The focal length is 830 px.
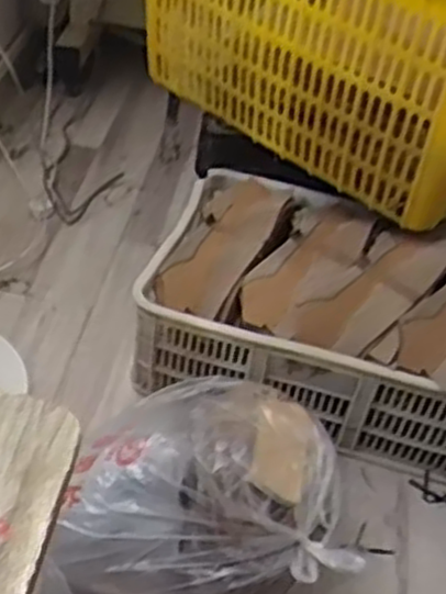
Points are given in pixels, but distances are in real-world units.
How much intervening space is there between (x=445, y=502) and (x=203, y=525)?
1.709 ft

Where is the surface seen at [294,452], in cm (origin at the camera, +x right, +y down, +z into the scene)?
(9.3, 20.2, 107.6)

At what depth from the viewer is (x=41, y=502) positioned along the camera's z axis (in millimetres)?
599

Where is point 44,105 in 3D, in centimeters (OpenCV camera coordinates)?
(-47.9, -50.0, 229.7)

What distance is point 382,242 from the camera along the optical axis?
1465 millimetres

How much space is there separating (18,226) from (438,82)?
0.931 metres

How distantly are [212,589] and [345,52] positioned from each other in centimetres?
83.8

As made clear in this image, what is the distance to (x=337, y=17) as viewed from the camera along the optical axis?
1.366m

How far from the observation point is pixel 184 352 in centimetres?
138.0

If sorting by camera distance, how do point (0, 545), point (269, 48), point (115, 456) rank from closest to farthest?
point (0, 545), point (115, 456), point (269, 48)

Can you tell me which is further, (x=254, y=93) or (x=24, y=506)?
(x=254, y=93)

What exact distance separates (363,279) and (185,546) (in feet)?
1.870

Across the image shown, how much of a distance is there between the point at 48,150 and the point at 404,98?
1.093m

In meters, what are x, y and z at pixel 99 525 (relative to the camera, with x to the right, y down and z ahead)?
(-0.158, 0.293, 1.036)

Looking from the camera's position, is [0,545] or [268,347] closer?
[0,545]

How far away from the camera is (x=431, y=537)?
4.291 ft

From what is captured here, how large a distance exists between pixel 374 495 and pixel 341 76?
66.0cm

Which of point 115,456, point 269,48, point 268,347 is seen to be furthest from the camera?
point 269,48

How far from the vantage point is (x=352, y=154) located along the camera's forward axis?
144.2cm

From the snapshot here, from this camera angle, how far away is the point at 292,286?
4.621 ft

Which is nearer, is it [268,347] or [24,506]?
[24,506]

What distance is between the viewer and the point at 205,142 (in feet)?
6.588

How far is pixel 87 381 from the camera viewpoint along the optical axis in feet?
5.023
